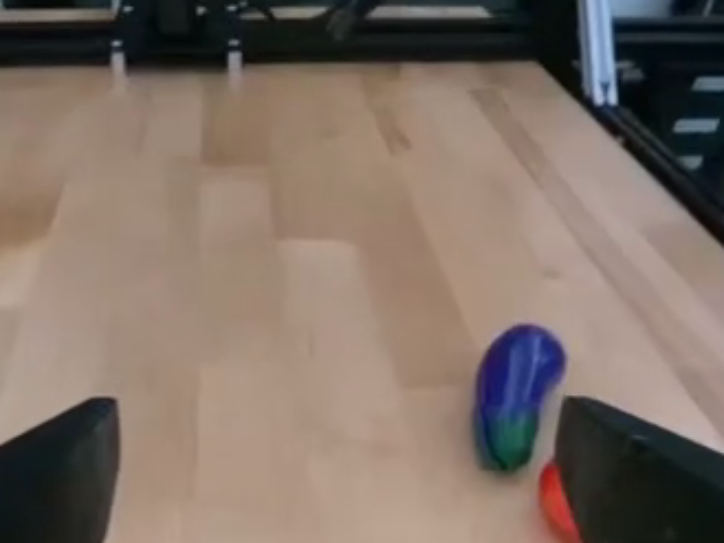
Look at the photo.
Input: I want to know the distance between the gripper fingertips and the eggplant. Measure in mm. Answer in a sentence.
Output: It's 228 millimeters.
